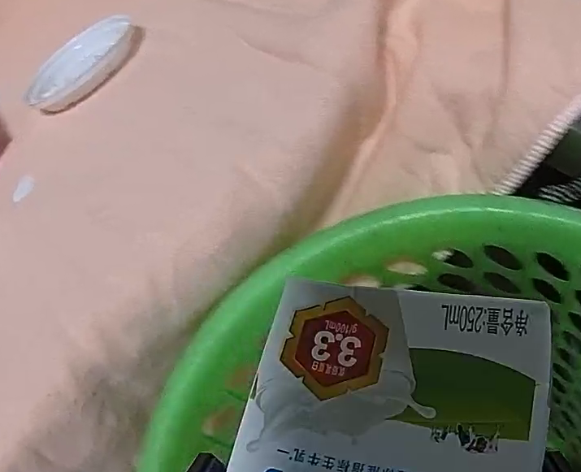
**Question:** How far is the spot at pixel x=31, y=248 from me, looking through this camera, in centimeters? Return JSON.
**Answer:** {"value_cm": 24.3}

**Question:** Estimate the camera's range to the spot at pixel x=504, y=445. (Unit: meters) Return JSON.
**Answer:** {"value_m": 0.082}

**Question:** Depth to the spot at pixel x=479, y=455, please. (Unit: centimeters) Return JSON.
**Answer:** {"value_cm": 8.2}

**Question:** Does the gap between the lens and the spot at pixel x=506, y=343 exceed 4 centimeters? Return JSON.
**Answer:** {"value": true}

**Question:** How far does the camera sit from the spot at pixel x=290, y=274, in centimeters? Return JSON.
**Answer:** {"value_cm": 21.8}

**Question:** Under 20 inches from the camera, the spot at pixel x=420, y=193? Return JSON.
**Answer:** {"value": true}

